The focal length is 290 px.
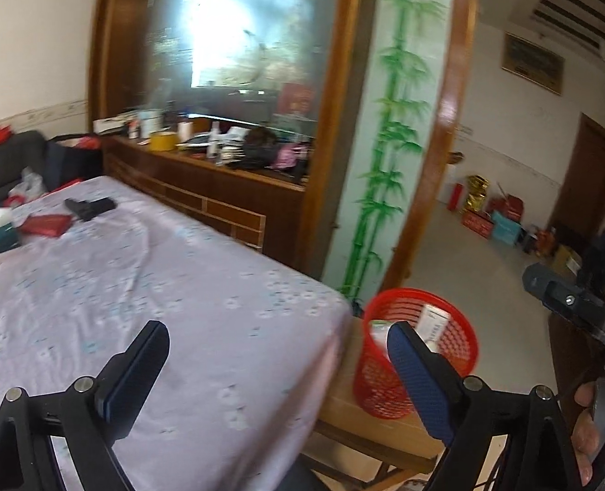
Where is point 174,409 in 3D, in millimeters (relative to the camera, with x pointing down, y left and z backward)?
(192, 144, -264)

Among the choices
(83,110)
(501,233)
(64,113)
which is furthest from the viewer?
(501,233)

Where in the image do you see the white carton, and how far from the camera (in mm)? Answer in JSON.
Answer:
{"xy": [432, 319], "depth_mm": 474}

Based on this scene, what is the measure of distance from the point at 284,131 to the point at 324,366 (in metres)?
0.667

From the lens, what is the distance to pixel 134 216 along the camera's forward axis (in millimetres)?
601

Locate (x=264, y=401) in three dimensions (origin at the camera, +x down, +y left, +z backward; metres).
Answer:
(0.189, 0.043, -0.305)

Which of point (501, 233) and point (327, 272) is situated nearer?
point (327, 272)

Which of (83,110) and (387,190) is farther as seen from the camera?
(83,110)

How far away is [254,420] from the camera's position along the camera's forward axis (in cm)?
28.1

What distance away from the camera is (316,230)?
0.746 meters

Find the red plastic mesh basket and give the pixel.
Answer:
[456, 353]

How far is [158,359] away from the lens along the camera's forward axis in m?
0.086

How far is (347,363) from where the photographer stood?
52.8 cm

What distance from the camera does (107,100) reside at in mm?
1048

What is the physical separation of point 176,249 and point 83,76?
1.701 meters

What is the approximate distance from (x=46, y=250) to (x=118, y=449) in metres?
0.472

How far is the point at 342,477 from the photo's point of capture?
0.662 m

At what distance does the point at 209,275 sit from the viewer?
0.486m

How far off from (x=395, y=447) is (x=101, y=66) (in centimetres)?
186.0
